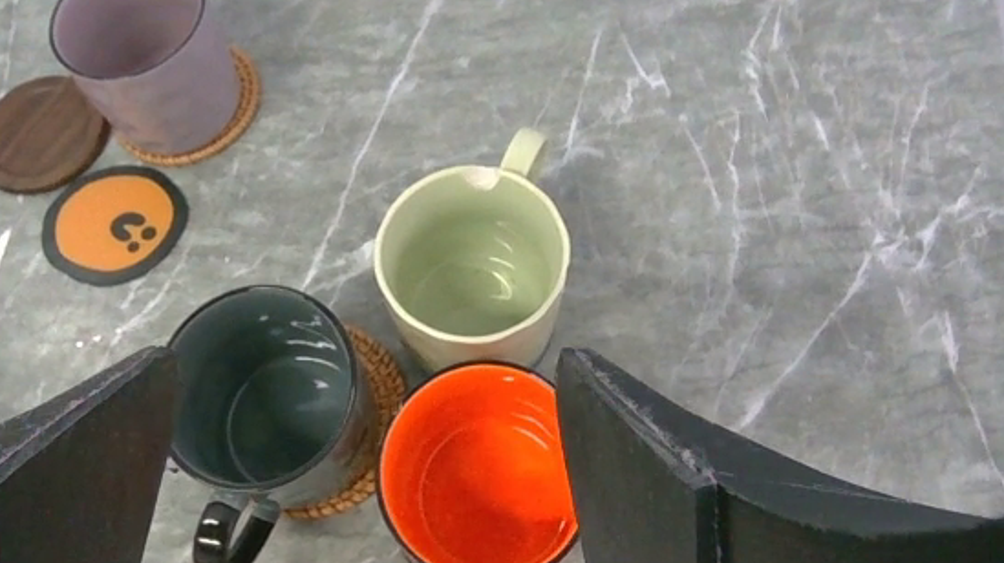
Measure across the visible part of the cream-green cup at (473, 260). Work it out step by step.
Physical span ≈ 9.3 cm
Edges: (450, 169), (498, 359)
Span in the image = √((498 − 450)² + (359 − 169)²) = 196 px
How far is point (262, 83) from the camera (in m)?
0.524
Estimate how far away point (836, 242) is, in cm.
43.6
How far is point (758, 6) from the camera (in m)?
0.506
